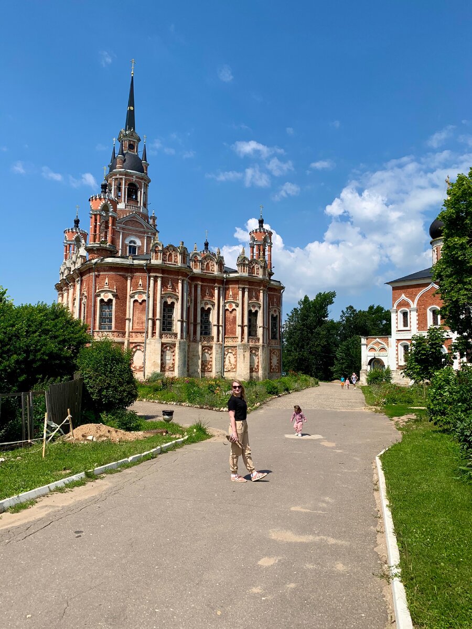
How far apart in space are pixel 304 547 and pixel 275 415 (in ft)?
53.0

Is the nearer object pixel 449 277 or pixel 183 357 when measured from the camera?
pixel 449 277

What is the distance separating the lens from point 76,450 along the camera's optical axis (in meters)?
11.4

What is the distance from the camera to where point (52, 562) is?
205 inches

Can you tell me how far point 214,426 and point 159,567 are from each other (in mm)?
12668

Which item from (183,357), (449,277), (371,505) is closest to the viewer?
(371,505)

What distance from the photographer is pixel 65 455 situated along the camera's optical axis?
1076 cm

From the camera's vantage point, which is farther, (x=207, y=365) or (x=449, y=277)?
(x=207, y=365)

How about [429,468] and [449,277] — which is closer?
[429,468]

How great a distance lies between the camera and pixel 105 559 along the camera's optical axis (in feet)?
17.4

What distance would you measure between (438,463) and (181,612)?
25.5 ft

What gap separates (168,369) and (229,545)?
28591 millimetres

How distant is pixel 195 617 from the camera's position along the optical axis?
4.13 metres

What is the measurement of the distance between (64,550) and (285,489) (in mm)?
4294

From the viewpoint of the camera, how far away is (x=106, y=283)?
34469 millimetres

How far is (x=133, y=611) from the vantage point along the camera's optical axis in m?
4.21

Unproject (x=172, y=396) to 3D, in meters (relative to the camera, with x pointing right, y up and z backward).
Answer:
(-3.83, -4.97, -26.38)

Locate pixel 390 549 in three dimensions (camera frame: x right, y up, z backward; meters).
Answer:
(1.95, -2.96, -5.48)

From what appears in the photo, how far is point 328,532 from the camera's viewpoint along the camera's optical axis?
6.27 metres

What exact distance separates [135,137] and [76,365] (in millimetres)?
39056

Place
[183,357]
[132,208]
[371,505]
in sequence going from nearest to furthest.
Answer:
[371,505]
[183,357]
[132,208]

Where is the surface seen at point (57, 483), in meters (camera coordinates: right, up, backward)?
(-3.43, -3.23, -8.35)

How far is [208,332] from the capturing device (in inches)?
1484
